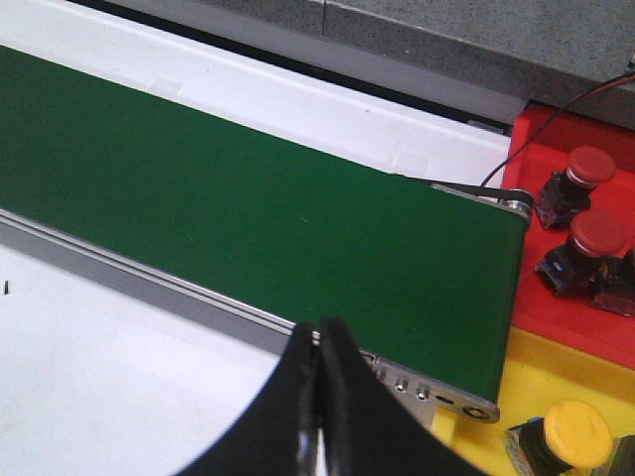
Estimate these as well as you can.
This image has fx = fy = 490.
Which should be considered farther from the gripper's fingertips, the yellow button at (578, 436) or the red tray at (566, 319)?
the red tray
Are the gripper's fingertips right or left of the red button at (598, 233) from this viewpoint?
left
Assuming the yellow button at (578, 436) stays put, should the red button at (598, 233) be carried down or up in the picture to reach it?
down
